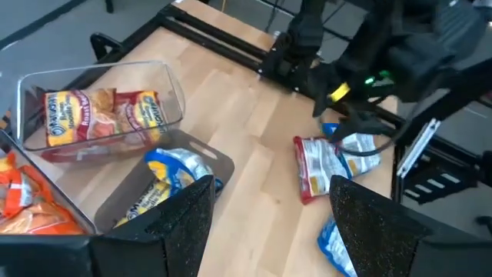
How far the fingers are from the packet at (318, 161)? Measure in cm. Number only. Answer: 44.9
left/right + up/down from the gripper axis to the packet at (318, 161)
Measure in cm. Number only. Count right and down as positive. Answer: (14.0, 17.0)
